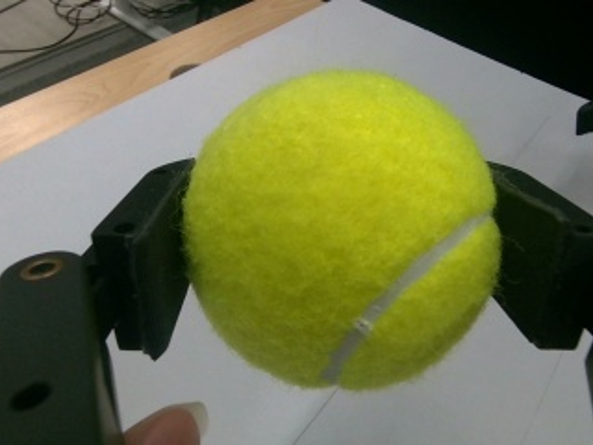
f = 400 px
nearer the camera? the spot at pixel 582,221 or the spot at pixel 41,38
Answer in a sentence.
The spot at pixel 582,221 is closer to the camera.
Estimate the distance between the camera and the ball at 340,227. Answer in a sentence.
It's roughly 0.070 metres from the lens.
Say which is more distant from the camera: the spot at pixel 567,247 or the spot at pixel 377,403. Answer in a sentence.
I think the spot at pixel 377,403.
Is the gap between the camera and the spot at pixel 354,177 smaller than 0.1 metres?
Yes.
